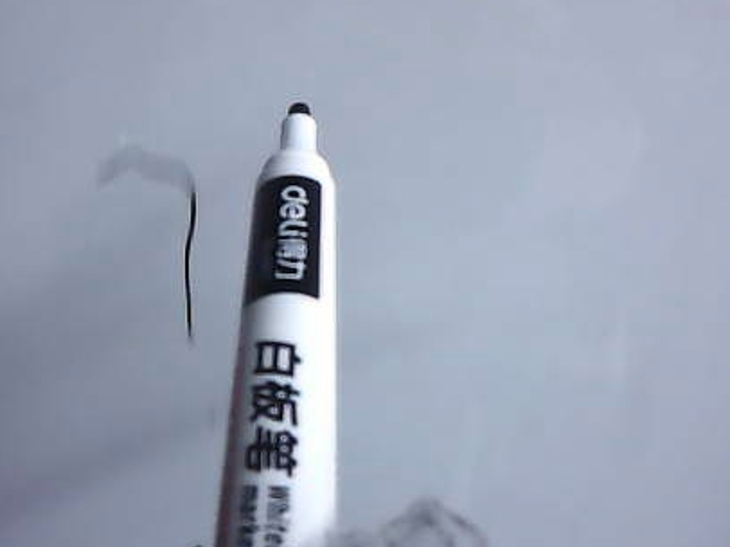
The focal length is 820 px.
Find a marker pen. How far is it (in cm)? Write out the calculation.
Position in the image: (277, 493)
Opposite edges: (233, 390), (334, 403)
Span in pixels = sqrt((334 - 233)**2 + (403 - 390)**2) = 102 px
Real span ~ 1.3 cm
Distance from the camera = focal length * real span / span in pixels = 820 * 1.3 / 102 = 10.5 cm
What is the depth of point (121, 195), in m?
0.418
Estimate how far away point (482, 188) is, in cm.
36.4
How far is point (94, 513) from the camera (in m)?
0.510
